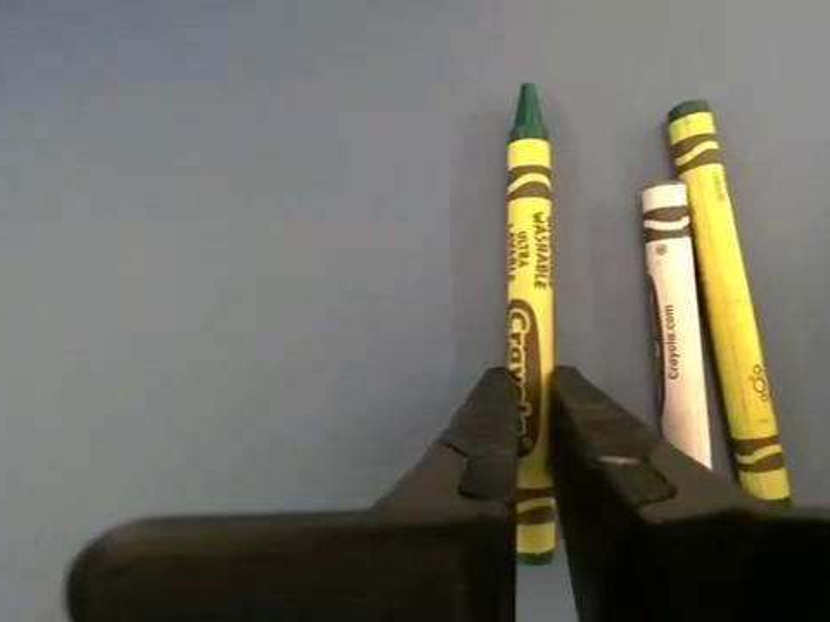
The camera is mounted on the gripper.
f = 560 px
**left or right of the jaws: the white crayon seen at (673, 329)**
Pretty sure it's right.

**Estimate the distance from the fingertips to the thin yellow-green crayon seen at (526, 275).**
Distance is 1.0 inches.

